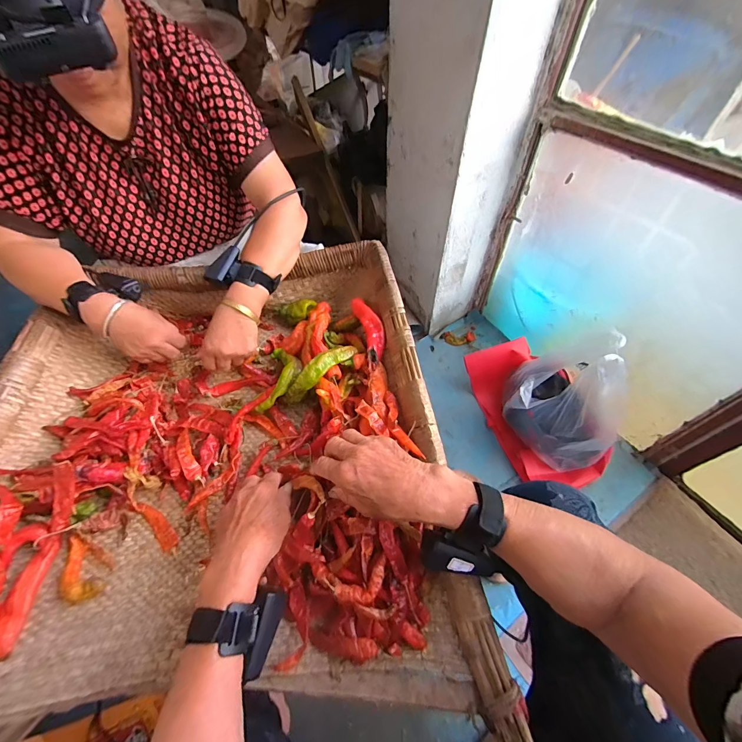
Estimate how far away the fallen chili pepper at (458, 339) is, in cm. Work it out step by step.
Edge pixels: (440, 337), (475, 336)
Actual size ≈ 11.6 cm
Size in the image = √((475 − 440)² + (337 − 336)²) = 35 px
Focal length ≈ 340 px
Depth = focal length × actual size / size in the image = 340 × 11.6 / 35 = 112.7 cm
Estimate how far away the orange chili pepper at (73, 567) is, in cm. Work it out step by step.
Edge pixels: (70, 536), (93, 598)
Actual size ≈ 7.8 cm
Size in the image = √((93 − 70)² + (598 − 536)²) = 66 px
Depth = focal length × actual size / size in the image = 340 × 7.8 / 66 = 40.2 cm
